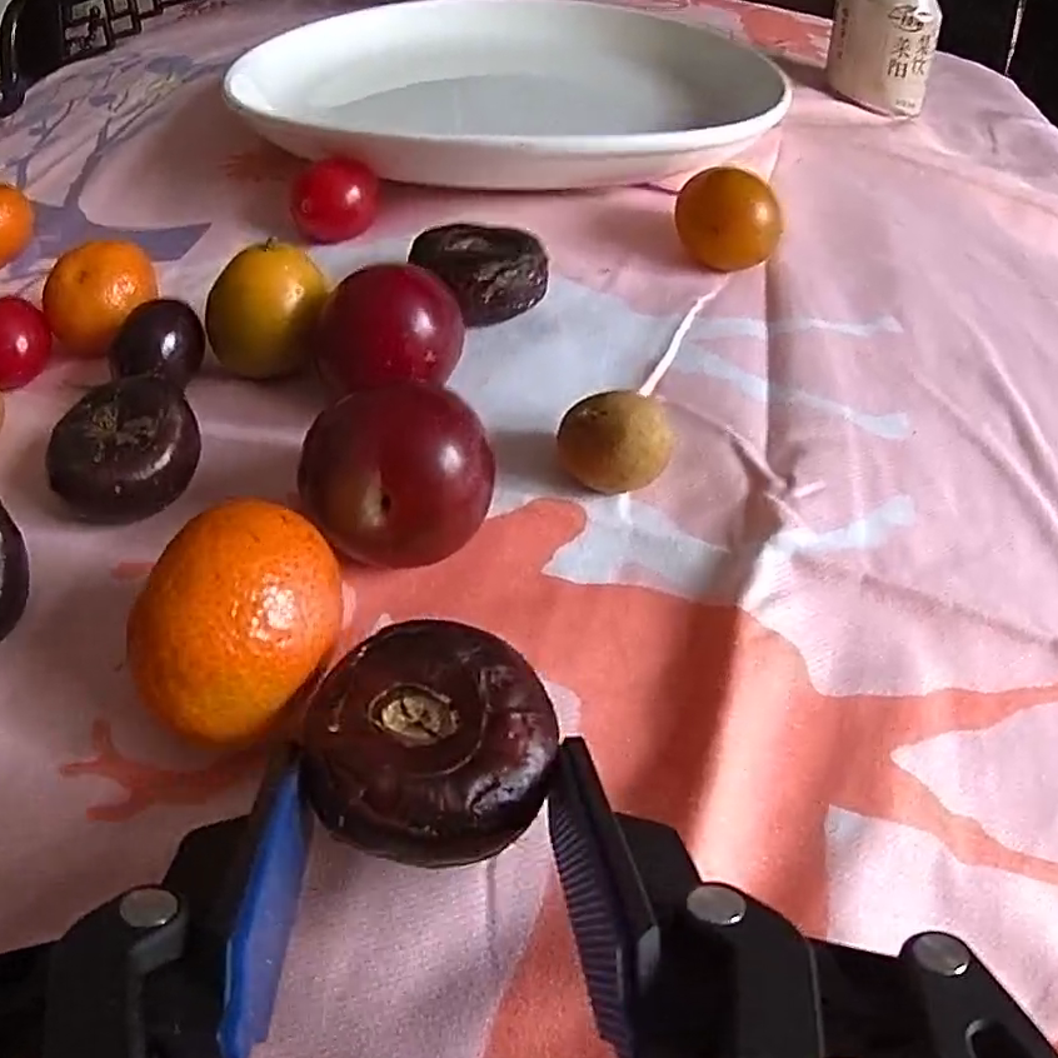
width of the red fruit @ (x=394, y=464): 39 millimeters.
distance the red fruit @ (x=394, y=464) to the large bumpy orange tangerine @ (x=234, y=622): 46 millimeters.
